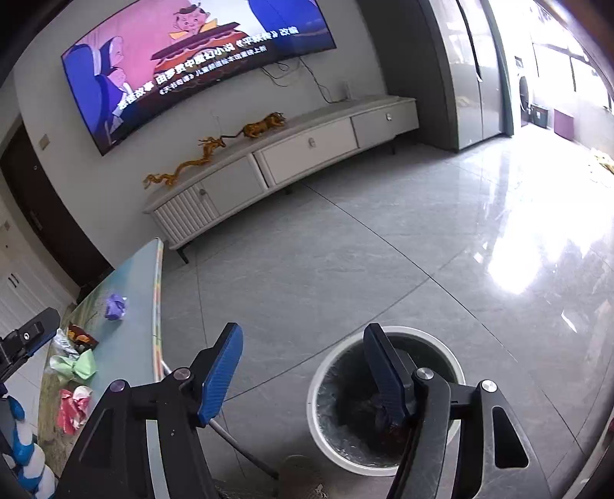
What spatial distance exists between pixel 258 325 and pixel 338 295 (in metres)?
0.295

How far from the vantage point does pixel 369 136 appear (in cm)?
124.8

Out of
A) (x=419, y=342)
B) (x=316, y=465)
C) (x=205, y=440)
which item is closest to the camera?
(x=419, y=342)

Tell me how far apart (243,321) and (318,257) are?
1.248ft

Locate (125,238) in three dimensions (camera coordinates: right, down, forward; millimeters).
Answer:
(-1185, -190, 1245)

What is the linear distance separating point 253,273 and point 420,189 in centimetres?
91.5

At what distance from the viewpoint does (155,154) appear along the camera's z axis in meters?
1.047

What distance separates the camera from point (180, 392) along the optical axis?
2.47 inches

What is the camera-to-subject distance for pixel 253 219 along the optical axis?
1.320m

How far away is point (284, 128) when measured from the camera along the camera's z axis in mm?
1126

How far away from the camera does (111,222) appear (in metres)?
1.136

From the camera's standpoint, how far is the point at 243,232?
126.4 centimetres

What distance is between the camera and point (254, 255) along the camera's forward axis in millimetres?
1083

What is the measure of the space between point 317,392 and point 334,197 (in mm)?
1066

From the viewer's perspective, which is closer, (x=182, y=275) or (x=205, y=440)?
(x=205, y=440)

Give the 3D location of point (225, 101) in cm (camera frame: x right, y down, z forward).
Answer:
(-44.3, -94.6, 105.7)

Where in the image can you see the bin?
(384, 403)

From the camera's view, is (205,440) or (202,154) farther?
(202,154)
